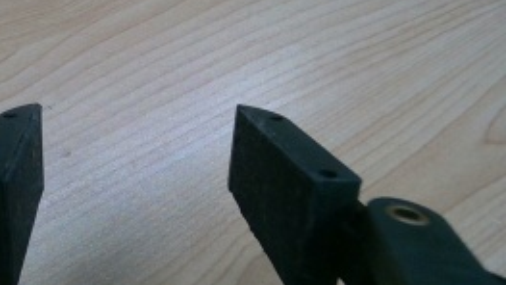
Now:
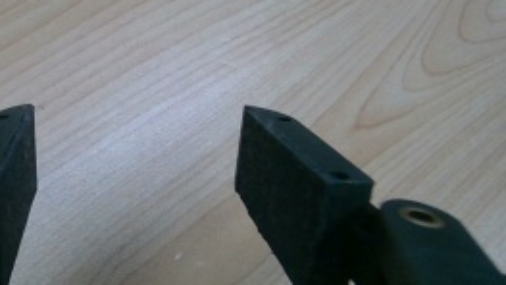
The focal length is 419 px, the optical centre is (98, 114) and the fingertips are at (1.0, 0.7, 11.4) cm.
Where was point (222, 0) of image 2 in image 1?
[338, 6]
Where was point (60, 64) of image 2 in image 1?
[180, 51]
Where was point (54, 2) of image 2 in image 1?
out of view
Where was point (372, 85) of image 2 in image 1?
[500, 102]
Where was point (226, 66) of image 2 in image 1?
[344, 69]
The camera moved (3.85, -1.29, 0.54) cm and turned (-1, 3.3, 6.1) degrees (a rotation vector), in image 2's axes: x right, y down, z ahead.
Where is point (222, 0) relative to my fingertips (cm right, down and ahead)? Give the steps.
In image 1: (338, 6)
Lens distortion: small
With the camera's turn undone = (338, 6) rotated by (1, -3.3, -6.1) degrees = (295, -22)
Disparity in x = 295 - 222 = 73 px
Pixels from centre = 295 - 98 = 197 px
Depth = (focal length * move right - pixels from centre * move ahead) / disparity = (419 * 3.85 - 197 * 0.54) / 73 = (1613.15 - 106.38) / 73 = 1506.77 / 73 = 20.6 cm
Right of the camera = (x - centre x) * depth / focal length = (222 - 98) * 20.6 / 419 = 6.1 cm
Down from the camera = (y - centre y) * depth / focal length = (0 - 114) * 20.6 / 419 = -5.6 cm
Offset = (right, down, depth) - fingertips = (6.1, -5.6, 20.6) - (1.0, 0.7, 11.4) = (5.1, -6.3, 9.2) cm
Between the fingers? no
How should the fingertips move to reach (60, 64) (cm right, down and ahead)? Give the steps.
In image 1: (180, 51)
Lens distortion: small
With the camera's turn undone = (180, 51) rotated by (1, -3.3, -6.1) degrees = (148, 37)
Disparity in x = 148 - 60 = 88 px
Pixels from centre = 148 - 98 = 50 px
Depth = (focal length * move right - pixels from centre * move ahead) / disparity = (419 * 3.85 - 50 * 0.54) / 88 = (1613.15 - 27) / 88 = 1586.15 / 88 = 18.0 cm
Right of the camera = (x - centre x) * depth / focal length = (60 - 98) * 18.0 / 419 = -1.6 cm
Down from the camera = (y - centre y) * depth / focal length = (64 - 114) * 18.0 / 419 = -2.1 cm
Offset = (right, down, depth) - fingertips = (-1.6, -2.1, 18.0) - (1.0, 0.7, 11.4) = (-2.6, -2.8, 6.6) cm
Between the fingers? no
